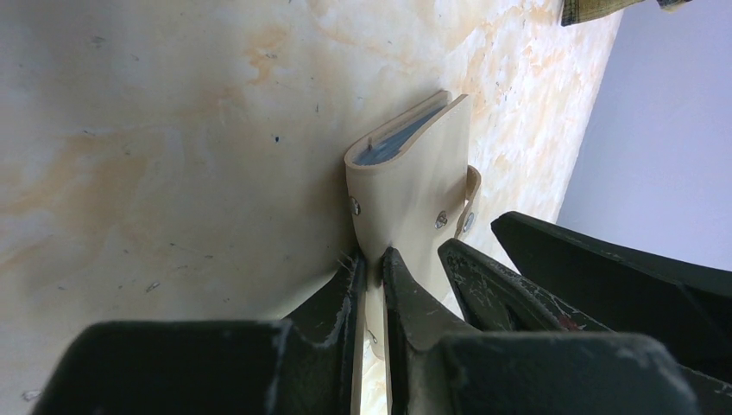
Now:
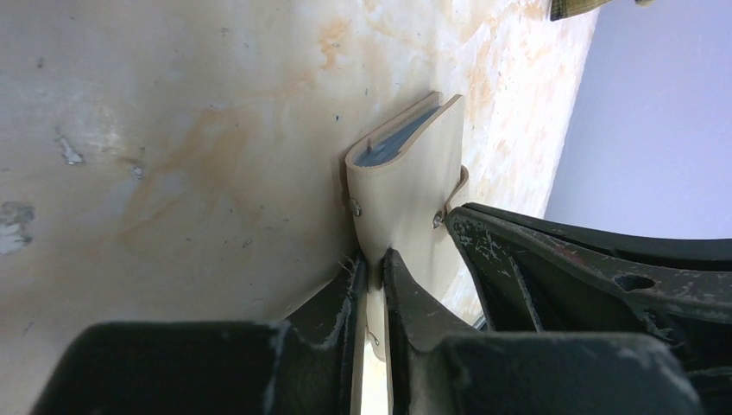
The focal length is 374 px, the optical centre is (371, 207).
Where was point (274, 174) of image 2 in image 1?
[189, 206]
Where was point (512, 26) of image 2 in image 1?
[513, 31]
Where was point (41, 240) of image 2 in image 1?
out of view
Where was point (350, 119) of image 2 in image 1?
[297, 139]
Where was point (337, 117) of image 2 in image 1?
[277, 137]
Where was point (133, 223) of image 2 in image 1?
out of view
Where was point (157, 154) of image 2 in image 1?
[1, 192]
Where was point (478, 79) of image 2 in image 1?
[470, 90]
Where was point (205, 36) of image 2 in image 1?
[69, 48]
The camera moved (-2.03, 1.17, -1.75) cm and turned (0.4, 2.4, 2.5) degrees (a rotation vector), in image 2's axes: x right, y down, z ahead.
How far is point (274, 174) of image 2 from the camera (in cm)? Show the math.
In image 1: (189, 206)
Lens distortion: small
With the camera's turn undone = (189, 206) rotated by (-0.4, -2.4, -2.5) degrees = (169, 217)
Disparity in x = 169 − 274 = -105 px
Pixels from centre = 169 − 371 = -202 px
Depth = (focal length × move right − pixels from centre × move ahead) / disparity = (374 × (-2.03) − (-202) × (-1.75)) / (-105) = (-759.22 − 353.5) / (-105) = -1112.72 / (-105) = 10.6 cm
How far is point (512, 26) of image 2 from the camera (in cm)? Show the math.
In image 1: (513, 31)
Lens distortion: small
With the camera's turn undone = (513, 31) rotated by (-0.4, -2.4, -2.5) degrees = (487, 31)
Disparity in x = 487 − 512 = -25 px
Pixels from centre = 487 − 371 = 116 px
Depth = (focal length × move right − pixels from centre × move ahead) / disparity = (374 × (-2.03) − 116 × (-1.75)) / (-25) = (-759.22 − (-203)) / (-25) = -556.22 / (-25) = 22.2 cm
